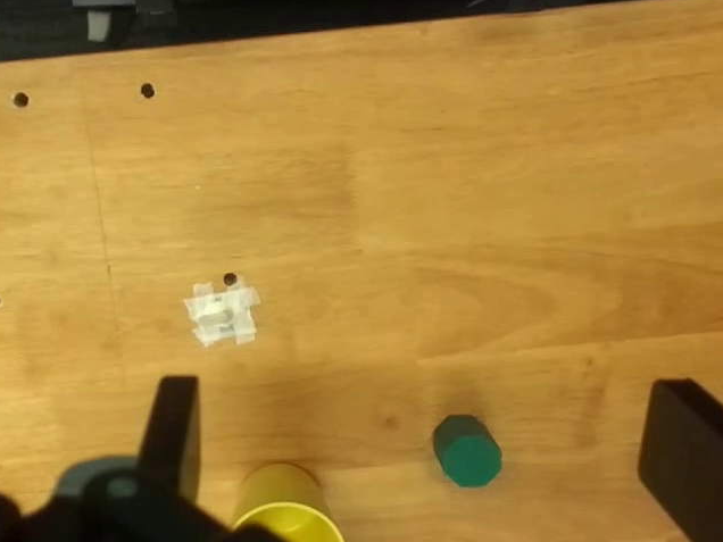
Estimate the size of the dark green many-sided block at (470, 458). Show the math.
Real size ≈ 5.2 cm
Endpoints: (444, 418), (488, 484)
Apparent size = √((488 − 444)² + (484 − 418)²) = 79 px
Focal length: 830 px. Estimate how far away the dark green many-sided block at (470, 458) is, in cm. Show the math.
Depth = focal length × real size ÷ apparent size = 830 × 5.2 ÷ 79 = 54.6 cm
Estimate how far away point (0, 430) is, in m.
0.580
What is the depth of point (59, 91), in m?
0.526
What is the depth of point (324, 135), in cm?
53.4
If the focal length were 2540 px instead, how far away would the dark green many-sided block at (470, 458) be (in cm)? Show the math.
Depth = focal length × real size ÷ apparent size = 2540 × 5.2 ÷ 79 = 167.2 cm
